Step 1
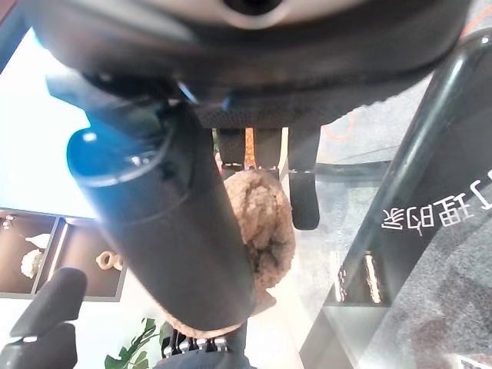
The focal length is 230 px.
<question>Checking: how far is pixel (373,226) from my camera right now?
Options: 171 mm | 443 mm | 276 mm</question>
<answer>276 mm</answer>
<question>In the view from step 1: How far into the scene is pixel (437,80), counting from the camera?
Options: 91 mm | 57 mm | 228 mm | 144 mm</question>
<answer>228 mm</answer>
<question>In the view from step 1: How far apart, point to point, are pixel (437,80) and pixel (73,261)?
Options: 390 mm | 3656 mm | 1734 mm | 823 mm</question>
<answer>1734 mm</answer>
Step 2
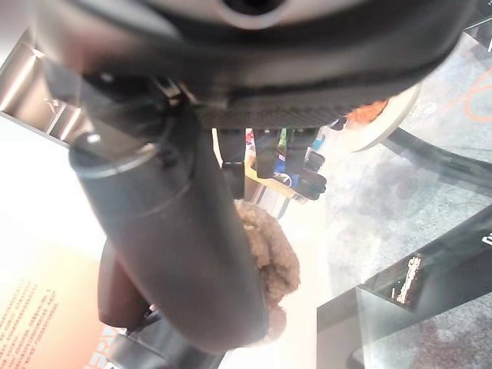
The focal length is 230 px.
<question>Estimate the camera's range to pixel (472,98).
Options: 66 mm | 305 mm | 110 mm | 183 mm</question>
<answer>305 mm</answer>
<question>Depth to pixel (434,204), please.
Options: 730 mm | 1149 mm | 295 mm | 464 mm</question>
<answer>295 mm</answer>
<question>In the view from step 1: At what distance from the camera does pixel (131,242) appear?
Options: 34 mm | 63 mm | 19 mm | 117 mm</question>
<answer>63 mm</answer>
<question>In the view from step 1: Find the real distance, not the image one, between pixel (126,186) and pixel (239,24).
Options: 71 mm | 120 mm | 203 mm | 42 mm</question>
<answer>42 mm</answer>
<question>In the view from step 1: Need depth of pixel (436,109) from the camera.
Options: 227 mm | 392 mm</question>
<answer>227 mm</answer>
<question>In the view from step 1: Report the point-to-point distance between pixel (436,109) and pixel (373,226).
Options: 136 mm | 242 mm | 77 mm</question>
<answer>136 mm</answer>
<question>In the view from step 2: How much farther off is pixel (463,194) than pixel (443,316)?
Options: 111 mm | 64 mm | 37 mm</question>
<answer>37 mm</answer>
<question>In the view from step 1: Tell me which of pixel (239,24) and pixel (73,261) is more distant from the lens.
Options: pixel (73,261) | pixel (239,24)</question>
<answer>pixel (73,261)</answer>
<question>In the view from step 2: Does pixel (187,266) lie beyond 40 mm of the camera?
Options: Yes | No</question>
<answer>Yes</answer>
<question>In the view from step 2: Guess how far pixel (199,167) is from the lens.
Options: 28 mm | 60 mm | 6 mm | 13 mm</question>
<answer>60 mm</answer>
